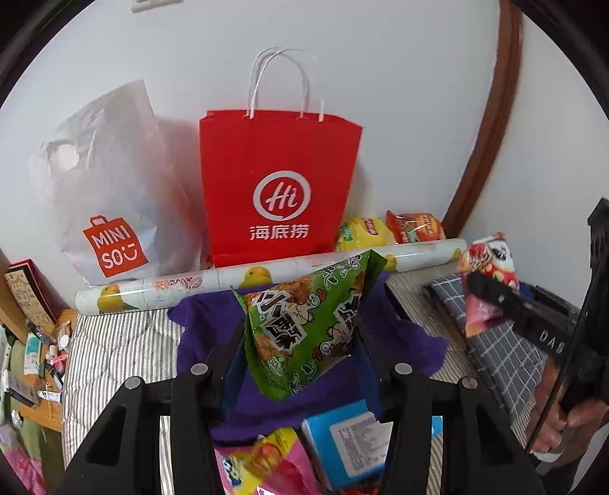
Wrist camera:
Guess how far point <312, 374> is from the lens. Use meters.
around 0.096 m
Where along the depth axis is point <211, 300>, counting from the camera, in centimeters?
around 32.8 cm
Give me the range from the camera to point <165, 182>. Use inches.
around 10.7 in
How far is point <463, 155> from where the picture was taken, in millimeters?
around 495 mm
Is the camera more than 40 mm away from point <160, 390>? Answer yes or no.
yes
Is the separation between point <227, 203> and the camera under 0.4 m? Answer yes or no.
yes
